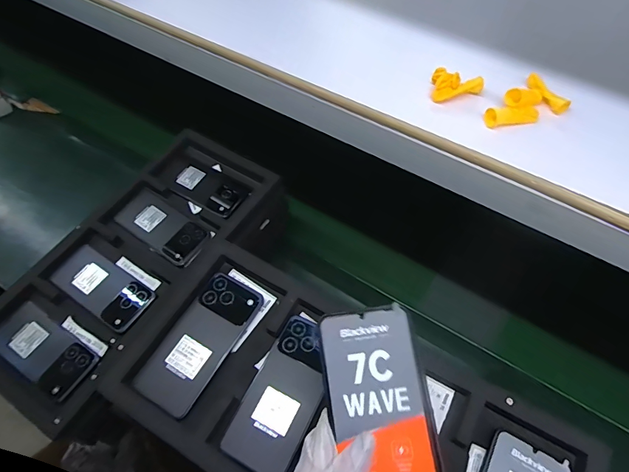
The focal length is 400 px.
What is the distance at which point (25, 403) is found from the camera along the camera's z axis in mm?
528

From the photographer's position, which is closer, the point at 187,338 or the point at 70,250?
the point at 187,338

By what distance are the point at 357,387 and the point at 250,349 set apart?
0.624 ft

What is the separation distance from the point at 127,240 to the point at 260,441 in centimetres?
39.5

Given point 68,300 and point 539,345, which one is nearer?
point 68,300

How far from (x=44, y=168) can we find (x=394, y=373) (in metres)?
0.93

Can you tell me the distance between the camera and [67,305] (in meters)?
0.60

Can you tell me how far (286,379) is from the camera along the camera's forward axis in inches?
17.79

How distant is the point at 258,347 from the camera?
47.5 centimetres

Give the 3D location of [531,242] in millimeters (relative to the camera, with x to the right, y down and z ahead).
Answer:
(449, 13, 826)

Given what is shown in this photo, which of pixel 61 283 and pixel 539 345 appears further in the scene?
pixel 539 345

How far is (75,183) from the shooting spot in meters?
0.92

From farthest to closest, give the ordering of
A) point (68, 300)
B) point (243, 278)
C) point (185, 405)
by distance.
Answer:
1. point (68, 300)
2. point (243, 278)
3. point (185, 405)

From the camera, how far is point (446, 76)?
458mm

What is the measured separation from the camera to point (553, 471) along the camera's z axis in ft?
1.28

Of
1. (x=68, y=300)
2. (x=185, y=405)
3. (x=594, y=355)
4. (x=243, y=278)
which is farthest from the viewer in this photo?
(x=594, y=355)

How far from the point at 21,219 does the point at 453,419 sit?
934mm

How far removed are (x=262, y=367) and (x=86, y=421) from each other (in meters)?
0.27

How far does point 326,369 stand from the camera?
32.9 centimetres

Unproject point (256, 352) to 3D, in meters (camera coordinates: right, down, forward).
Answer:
(-0.068, 0.136, 0.472)

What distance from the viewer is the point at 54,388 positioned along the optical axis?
1.753 feet

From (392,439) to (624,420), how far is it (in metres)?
0.63

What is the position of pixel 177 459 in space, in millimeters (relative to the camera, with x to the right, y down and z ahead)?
(-307, 498, 901)
